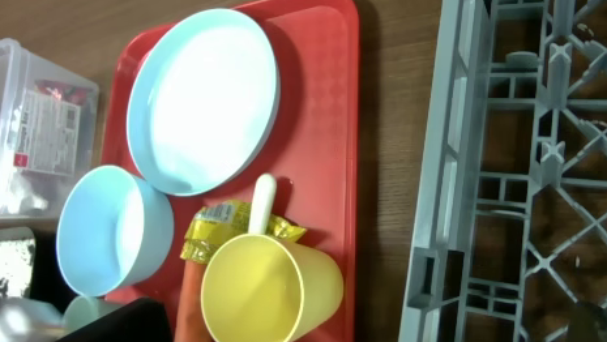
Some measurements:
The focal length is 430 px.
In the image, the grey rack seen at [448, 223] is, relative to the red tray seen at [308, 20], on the right.
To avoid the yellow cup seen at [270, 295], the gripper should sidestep right.
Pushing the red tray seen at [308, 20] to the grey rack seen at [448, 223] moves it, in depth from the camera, closer
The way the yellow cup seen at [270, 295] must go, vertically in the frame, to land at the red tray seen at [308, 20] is up.
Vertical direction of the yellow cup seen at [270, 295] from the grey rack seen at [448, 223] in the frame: down
